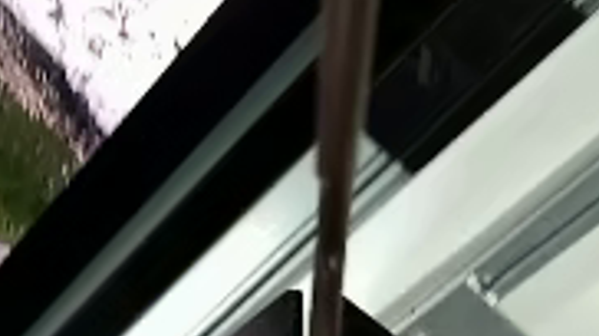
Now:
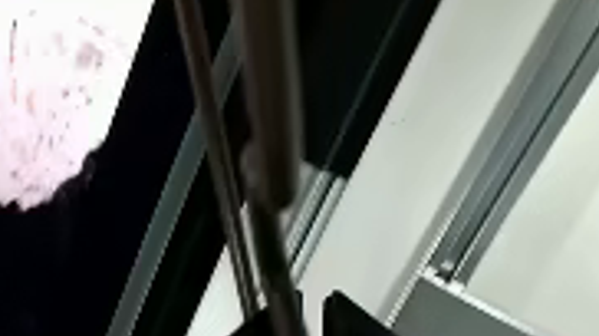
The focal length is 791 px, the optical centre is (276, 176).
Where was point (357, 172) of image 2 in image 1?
[424, 173]
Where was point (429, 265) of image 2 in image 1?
[474, 272]
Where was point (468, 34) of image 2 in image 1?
[571, 80]
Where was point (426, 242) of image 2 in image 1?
[468, 251]
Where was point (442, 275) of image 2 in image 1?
[481, 285]
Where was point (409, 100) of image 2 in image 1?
[496, 123]
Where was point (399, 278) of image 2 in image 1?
[432, 276]
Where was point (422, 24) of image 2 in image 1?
[532, 59]
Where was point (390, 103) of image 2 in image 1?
[477, 120]
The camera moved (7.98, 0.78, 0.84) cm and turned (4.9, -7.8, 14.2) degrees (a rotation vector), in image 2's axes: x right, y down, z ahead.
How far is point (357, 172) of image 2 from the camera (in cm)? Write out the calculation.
Match in image 1: (424, 173)
Lens distortion: small
Without the rotation = (424, 173) rotated by (-4.9, 7.8, -14.2) degrees = (541, 190)
Disparity in x = 541 - 357 = 184 px
Pixels from centre = 541 - 276 = 265 px
Depth = (focal length * move right - pixels from centre * move ahead) / disparity = (791 * 7.98 - 265 * 0.84) / 184 = (6312.18 - 222.6) / 184 = 6089.58 / 184 = 33.1 cm
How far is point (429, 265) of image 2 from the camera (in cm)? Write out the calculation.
Match in image 1: (474, 272)
Lens distortion: small
Without the rotation = (474, 272) rotated by (-4.9, 7.8, -14.2) degrees = (623, 278)
Disparity in x = 623 - 429 = 194 px
Pixels from centre = 623 - 276 = 347 px
Depth = (focal length * move right - pixels from centre * move ahead) / disparity = (791 * 7.98 - 347 * 0.84) / 194 = (6312.18 - 291.48) / 194 = 6020.7 / 194 = 31.0 cm
